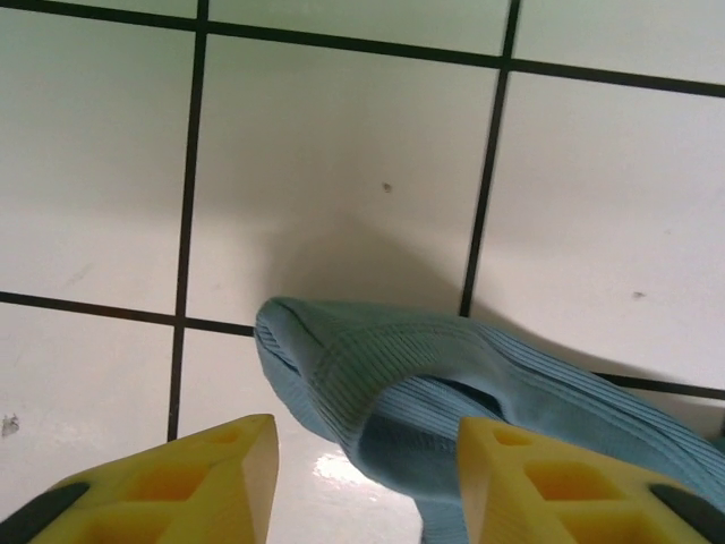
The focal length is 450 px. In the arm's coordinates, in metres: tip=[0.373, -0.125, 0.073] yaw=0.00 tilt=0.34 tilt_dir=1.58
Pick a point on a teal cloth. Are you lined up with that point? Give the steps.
Teal cloth: pixel (381, 380)
Going straight down, the gripper lands at: (367, 425)
Offset right in the image ≈ 0.003 m
Offset up in the image ≈ 0.009 m
Image right, in the arm's axes = (cos(yaw), sin(yaw)) = (cos(0.00), sin(0.00)) = (1.000, 0.000)
Image up, in the arm's axes = (-sin(yaw), cos(yaw)) = (0.000, 1.000)
Move = offset right × image right + offset up × image up = 0.003 × (1.000, 0.000) + 0.009 × (0.000, 1.000) = (0.003, 0.009) m
Target = tip + move = (0.373, -0.125) + (0.003, 0.009) = (0.376, -0.116) m
Distance to move = √(0.003² + 0.009²) = 0.009 m
Lined up (within 0.02 m)? 0.009 < 0.02, so yes
